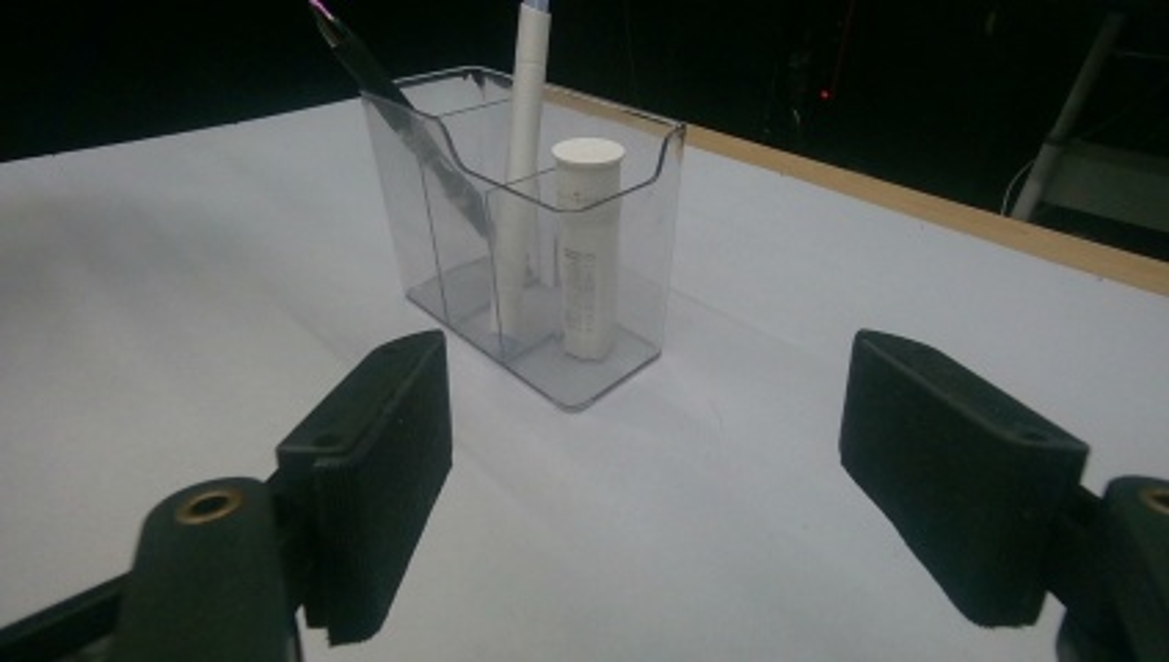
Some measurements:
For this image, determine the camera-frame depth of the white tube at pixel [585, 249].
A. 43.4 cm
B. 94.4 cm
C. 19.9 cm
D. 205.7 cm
C
